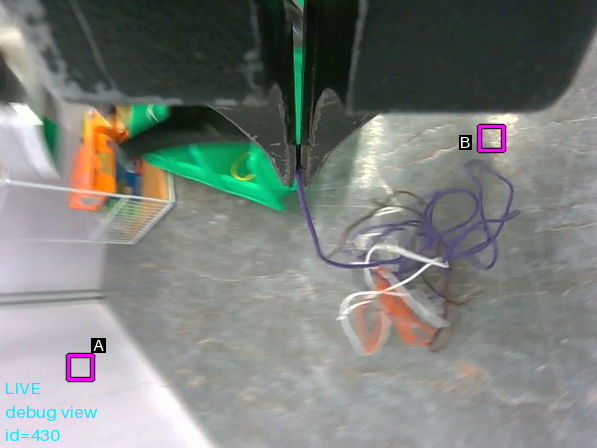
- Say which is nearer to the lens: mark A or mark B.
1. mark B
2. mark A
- 1.
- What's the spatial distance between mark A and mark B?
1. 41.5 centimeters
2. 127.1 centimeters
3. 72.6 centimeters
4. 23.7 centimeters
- 3.
